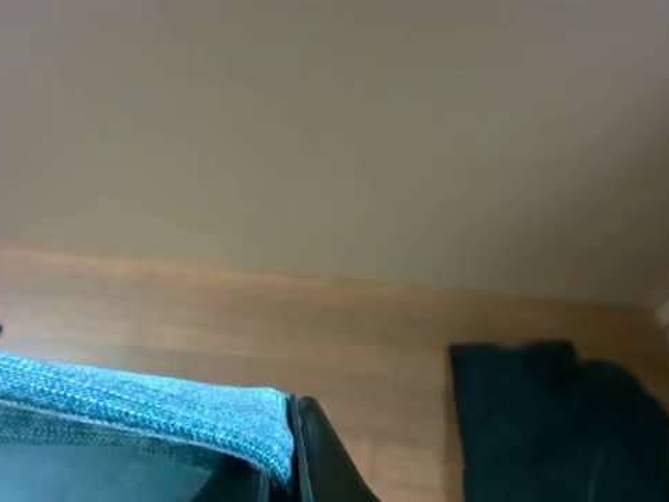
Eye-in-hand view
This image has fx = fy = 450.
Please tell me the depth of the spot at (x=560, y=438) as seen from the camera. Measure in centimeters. Depth: 57.4 centimeters.
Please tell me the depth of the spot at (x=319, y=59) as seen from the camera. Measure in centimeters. Depth: 52.6 centimeters.
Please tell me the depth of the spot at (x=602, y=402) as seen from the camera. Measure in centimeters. Depth: 59.8 centimeters.
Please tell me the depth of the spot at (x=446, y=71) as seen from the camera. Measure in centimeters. Depth: 52.9 centimeters.
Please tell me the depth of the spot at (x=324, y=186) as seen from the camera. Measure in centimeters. Depth: 66.9 centimeters.
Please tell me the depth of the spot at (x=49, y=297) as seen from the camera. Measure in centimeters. Depth: 73.8 centimeters.
